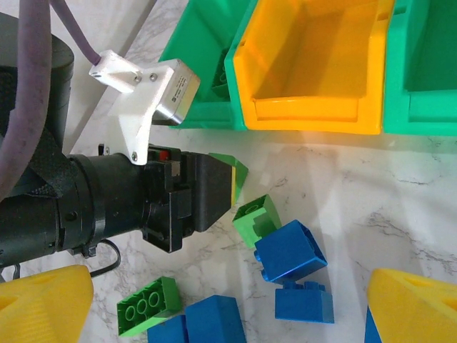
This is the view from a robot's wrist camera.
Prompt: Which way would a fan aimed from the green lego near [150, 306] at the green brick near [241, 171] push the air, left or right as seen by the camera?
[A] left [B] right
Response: B

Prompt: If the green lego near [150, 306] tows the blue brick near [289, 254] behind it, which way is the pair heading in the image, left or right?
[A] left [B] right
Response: A

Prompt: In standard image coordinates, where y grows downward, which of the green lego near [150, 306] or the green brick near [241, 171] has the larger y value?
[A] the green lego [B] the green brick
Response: A

